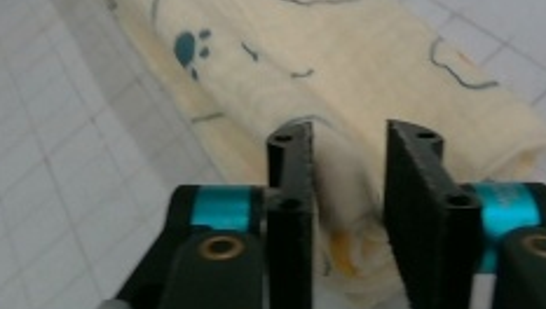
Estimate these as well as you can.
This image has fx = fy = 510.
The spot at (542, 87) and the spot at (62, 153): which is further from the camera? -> the spot at (62, 153)
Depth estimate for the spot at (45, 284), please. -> 17.4cm
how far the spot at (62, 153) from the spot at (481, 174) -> 15.9cm
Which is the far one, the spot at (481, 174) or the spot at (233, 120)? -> the spot at (233, 120)
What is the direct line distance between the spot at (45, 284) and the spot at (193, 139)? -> 6.9cm
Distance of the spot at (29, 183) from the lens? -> 20.2cm
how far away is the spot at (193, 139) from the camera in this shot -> 17.7cm
